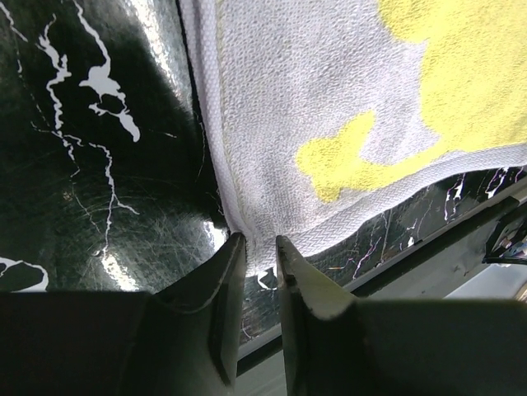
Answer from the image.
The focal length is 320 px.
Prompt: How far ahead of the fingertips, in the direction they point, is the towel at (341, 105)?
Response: approx. 4.2 cm

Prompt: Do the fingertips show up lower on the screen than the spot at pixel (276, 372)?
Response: no

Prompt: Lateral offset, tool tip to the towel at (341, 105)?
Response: 3.5 cm right

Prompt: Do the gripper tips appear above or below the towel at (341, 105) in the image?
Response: below

